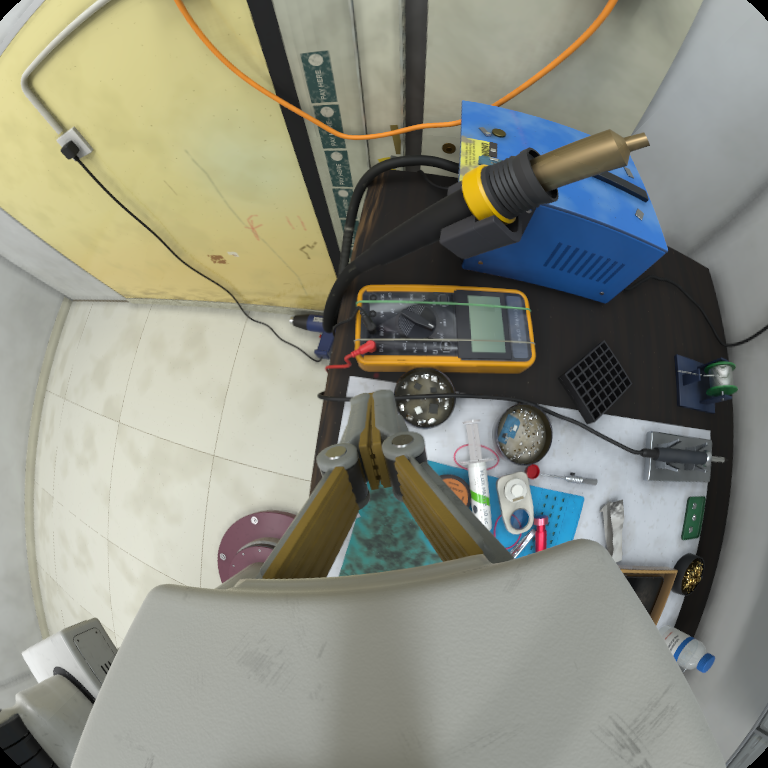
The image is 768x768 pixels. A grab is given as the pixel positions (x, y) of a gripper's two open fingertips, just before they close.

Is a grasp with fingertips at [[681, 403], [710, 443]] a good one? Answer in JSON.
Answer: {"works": false, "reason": "misses"}

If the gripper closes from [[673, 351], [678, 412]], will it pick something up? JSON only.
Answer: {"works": false, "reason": "slips"}

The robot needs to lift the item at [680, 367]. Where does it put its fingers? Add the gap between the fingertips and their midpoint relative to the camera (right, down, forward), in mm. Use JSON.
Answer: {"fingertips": [[711, 353], [716, 406]], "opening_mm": 77, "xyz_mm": [455, -6, 268]}

